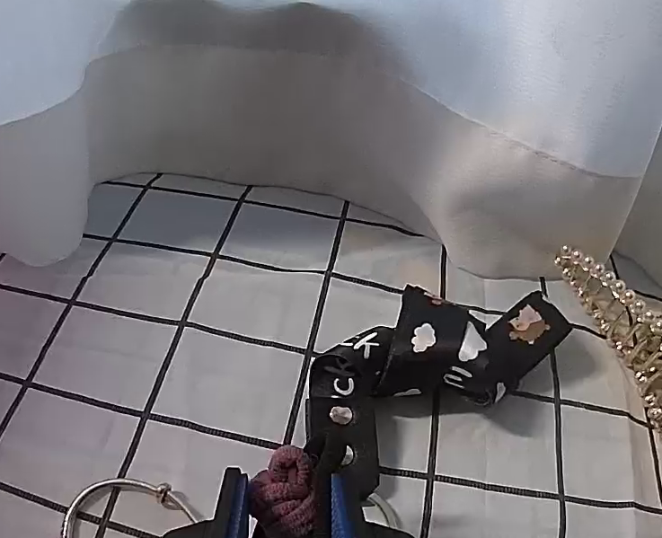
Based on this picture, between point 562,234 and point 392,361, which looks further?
point 562,234

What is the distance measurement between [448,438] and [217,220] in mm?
135

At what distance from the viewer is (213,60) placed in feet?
0.758

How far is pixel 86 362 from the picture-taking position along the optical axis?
0.591ft

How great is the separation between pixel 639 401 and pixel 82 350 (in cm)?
21.8

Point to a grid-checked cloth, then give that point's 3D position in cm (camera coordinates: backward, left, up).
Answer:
[18, 330], at (-18.6, 11.9, -2.0)

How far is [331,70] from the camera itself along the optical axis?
228mm

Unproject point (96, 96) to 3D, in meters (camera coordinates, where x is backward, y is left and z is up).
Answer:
(-0.216, 0.099, 0.077)

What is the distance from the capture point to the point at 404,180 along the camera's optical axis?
0.236 meters

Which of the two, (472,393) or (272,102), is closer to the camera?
(472,393)

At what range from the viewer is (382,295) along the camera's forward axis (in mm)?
218

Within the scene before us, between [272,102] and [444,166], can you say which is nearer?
[444,166]

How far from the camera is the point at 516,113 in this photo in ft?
0.598

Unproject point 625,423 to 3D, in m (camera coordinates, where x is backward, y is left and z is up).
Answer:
(-0.186, -0.115, -0.056)

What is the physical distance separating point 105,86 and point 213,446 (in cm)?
16.2

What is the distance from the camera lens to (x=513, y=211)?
0.688 feet

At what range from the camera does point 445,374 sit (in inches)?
6.65

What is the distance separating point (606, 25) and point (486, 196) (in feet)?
0.277
